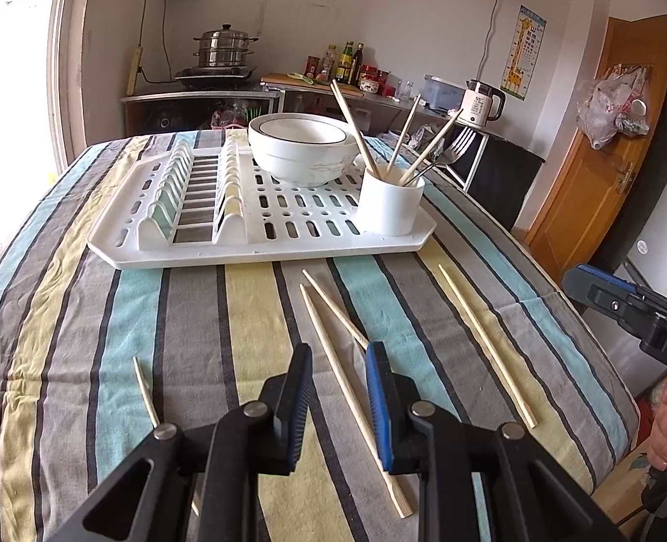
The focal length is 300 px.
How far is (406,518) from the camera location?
0.13 m

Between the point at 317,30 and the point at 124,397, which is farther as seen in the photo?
the point at 317,30

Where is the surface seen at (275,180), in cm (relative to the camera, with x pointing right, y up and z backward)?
(-8.0, 12.4, -39.7)

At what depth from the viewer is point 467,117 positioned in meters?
1.21

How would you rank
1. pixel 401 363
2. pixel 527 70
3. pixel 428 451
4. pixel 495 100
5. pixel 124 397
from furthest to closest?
pixel 527 70 → pixel 495 100 → pixel 401 363 → pixel 124 397 → pixel 428 451

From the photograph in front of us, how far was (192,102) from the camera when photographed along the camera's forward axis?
1.14m

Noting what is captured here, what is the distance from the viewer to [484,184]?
1721 millimetres

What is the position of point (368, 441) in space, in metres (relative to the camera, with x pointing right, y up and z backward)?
(0.021, -0.105, -0.163)

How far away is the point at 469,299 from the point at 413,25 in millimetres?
1694

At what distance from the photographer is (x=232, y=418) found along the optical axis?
0.241 feet

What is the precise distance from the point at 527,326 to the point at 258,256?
0.933 ft

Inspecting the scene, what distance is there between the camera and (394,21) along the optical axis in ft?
3.91

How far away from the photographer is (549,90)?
1401 mm

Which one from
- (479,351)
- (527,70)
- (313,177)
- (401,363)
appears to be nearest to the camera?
(401,363)

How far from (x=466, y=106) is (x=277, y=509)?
1.56 m

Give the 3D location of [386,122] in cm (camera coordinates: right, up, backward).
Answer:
(30.9, 86.9, -159.0)

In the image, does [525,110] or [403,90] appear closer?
[403,90]

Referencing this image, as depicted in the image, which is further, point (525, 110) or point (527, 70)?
point (525, 110)

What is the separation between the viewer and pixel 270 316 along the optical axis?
228 millimetres

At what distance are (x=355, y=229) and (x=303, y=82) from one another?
1.09 m

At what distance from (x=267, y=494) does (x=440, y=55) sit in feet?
6.32

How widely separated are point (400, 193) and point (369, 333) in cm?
14.6

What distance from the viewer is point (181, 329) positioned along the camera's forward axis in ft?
0.66
